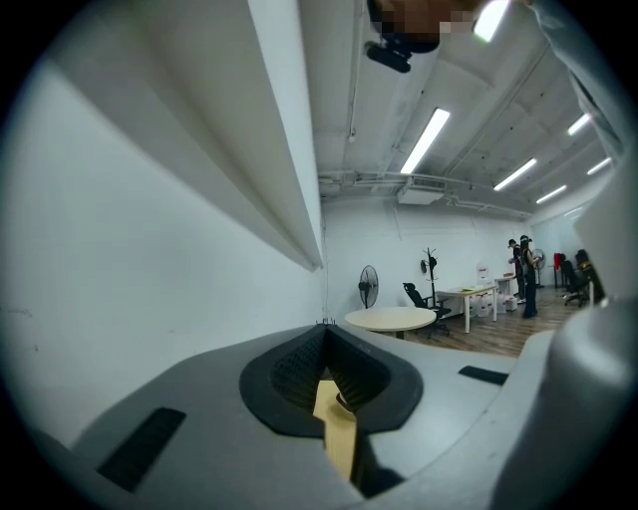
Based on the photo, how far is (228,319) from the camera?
300 mm

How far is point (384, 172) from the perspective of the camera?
239.3 cm

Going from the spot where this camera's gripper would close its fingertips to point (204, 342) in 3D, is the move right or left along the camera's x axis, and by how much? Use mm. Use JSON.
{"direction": "left", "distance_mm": 221}

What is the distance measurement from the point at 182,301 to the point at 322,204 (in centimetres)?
347.6

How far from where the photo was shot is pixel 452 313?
269.2 cm

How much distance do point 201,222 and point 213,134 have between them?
0.199 m

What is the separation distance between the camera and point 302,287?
1.345 m

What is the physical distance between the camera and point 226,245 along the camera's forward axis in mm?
321

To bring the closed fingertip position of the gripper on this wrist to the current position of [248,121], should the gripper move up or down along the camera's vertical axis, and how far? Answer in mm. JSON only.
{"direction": "up", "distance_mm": 317}

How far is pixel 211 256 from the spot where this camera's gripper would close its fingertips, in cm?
28.0

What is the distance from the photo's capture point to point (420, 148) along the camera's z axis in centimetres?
159.2

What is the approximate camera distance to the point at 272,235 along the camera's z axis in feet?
2.139

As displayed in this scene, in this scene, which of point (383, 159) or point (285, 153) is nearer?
point (285, 153)

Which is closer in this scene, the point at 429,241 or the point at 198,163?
the point at 198,163

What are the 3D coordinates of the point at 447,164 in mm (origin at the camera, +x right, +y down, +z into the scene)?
(2683, -1885, 2340)

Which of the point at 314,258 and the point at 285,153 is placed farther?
the point at 314,258

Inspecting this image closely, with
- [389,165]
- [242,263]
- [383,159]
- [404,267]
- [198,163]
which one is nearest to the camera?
[198,163]

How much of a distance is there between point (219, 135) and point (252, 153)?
0.089 m

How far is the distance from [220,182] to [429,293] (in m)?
3.830

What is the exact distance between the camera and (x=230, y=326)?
0.304m

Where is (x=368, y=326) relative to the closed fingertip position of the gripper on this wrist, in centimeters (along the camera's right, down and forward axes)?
(40.4, 57.1, 107.4)

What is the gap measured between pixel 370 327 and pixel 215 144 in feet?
4.573

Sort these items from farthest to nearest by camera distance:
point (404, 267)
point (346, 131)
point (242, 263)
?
point (404, 267) > point (346, 131) > point (242, 263)

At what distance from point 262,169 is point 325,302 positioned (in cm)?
282.5

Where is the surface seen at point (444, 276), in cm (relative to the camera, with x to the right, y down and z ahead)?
(287.9, 53.2, 290.2)

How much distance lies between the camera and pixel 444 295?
2572 millimetres

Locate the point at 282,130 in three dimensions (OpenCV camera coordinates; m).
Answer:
(-0.079, -0.259, 0.261)
